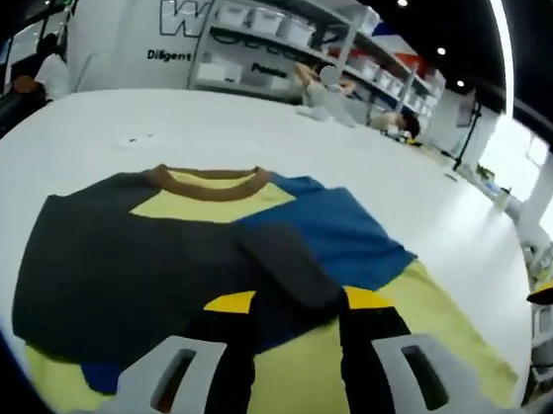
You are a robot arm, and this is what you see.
Distance (the folded grey sleeve seen at (288, 270), point (397, 44)): 446.5cm.
the folded grey sleeve seen at (288, 270) depth value: 14.4cm.
the garment seen at (164, 255) to point (275, 133) straight line: 37.5cm.
camera depth of point (260, 62): 212.0cm.
